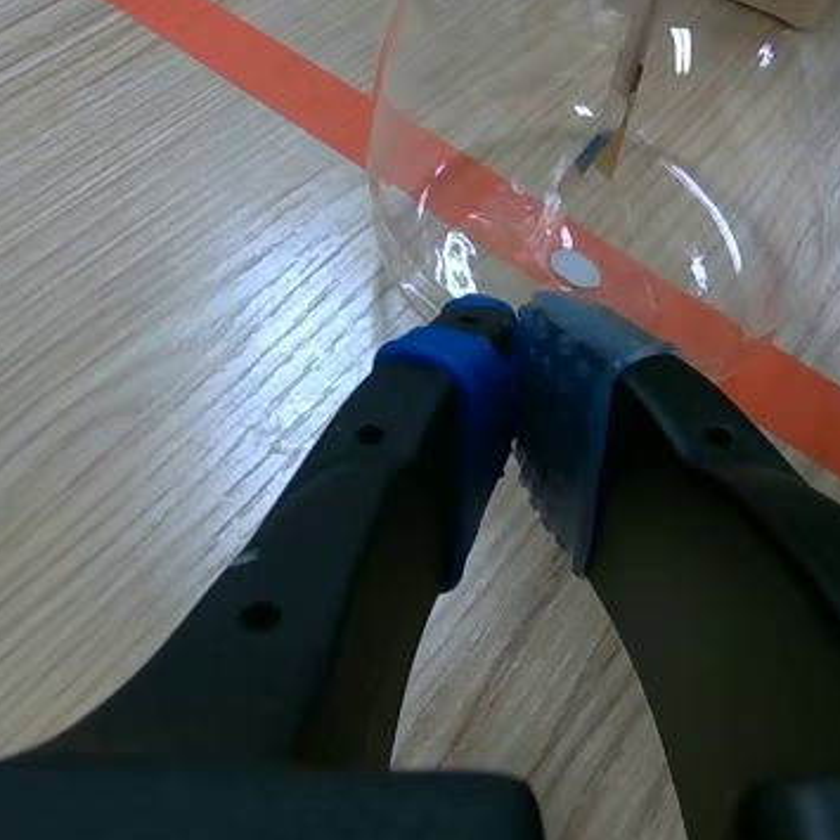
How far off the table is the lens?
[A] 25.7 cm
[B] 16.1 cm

[B]

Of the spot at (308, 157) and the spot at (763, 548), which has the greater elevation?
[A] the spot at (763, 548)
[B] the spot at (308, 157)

[A]

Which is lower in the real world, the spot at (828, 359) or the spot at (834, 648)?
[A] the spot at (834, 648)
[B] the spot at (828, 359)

[B]

